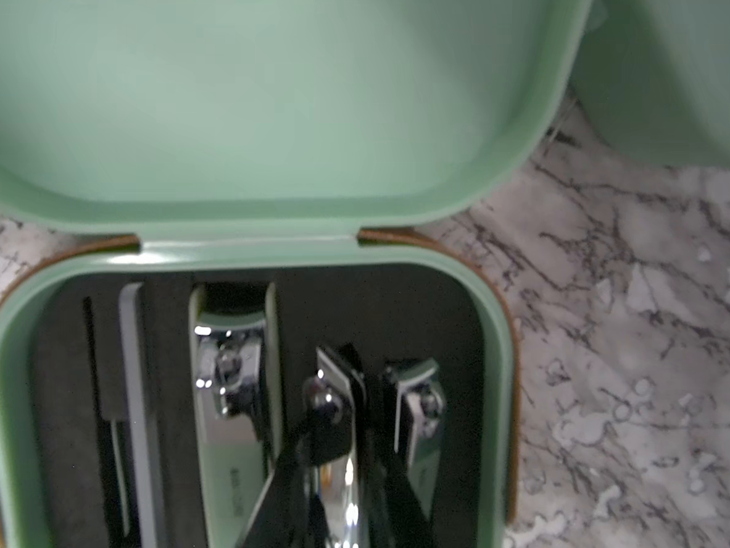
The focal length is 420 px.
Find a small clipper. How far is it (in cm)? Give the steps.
Position in the image: (417, 402)
Opposite edges: (393, 442), (442, 437)
Apparent size = √((442 − 393)² + (442 − 437)²) = 49 px
Actual size ≈ 1.1 cm
Depth = focal length × actual size ÷ apparent size = 420 × 1.1 ÷ 49 = 9.4 cm
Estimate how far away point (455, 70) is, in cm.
6.3
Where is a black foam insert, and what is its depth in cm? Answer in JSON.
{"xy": [400, 309], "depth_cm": 9.1}
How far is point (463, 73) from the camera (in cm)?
6.3
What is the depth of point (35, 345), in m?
0.087
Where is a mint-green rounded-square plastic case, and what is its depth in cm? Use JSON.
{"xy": [228, 62], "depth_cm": 6.2}
